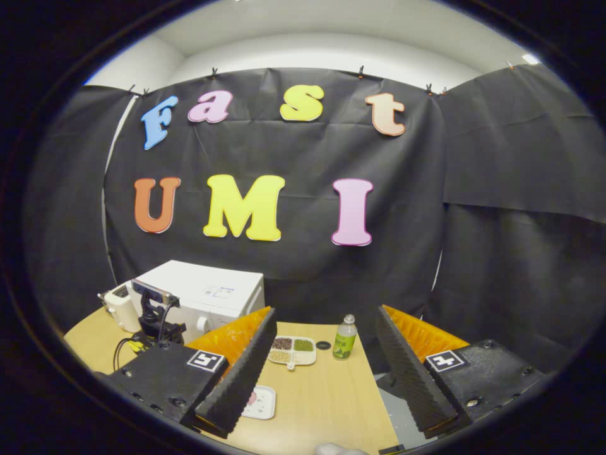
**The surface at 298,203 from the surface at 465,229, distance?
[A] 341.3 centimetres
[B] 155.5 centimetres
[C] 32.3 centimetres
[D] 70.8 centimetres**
[D]

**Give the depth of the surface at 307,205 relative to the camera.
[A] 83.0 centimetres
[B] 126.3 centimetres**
[A]

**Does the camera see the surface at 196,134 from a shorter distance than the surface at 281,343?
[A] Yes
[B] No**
[B]

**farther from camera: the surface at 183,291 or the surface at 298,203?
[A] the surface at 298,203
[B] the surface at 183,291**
[A]

